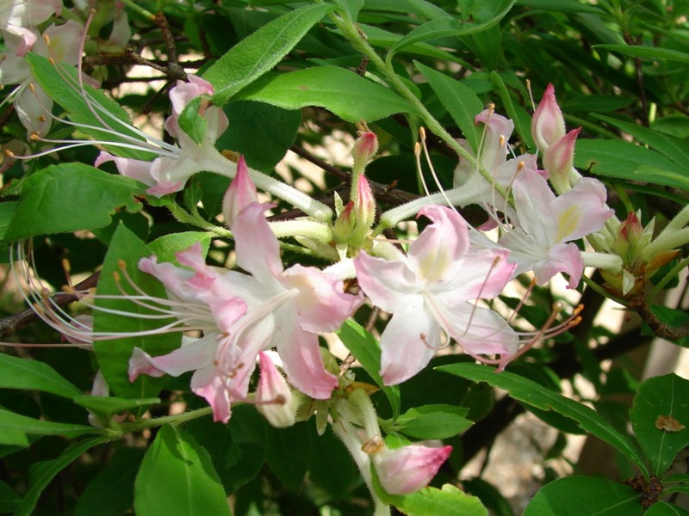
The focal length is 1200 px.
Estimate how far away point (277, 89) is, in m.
0.32
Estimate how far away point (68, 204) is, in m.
0.31
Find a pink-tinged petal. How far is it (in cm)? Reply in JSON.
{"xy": [173, 359], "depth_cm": 29.7}
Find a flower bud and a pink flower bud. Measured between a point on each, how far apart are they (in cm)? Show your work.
Flower bud: at (408, 467), depth ≈ 30.0 cm
Pink flower bud: at (274, 395), depth ≈ 29.7 cm
Difference in the image plane ≈ 3.8 cm
Depth difference = 30.0 - 29.7 = 0.3 cm
Straight-line distance = √(difference in the image plane² + depth difference²) = √(3.8² + 0.3²) = 3.8 cm
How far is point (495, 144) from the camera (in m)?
0.34
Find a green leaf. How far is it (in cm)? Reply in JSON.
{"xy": [549, 403], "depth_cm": 32.3}
